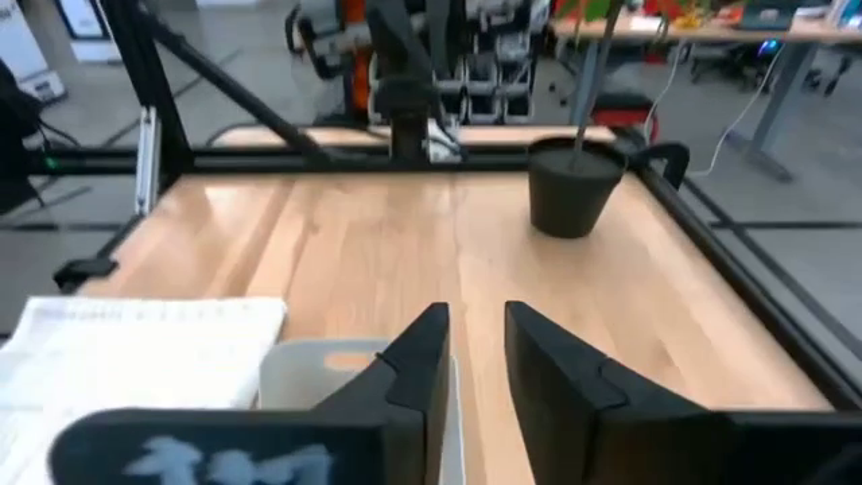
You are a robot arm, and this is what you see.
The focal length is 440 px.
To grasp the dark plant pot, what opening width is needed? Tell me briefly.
Around 3.8 inches across.
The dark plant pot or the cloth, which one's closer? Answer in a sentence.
That's the cloth.
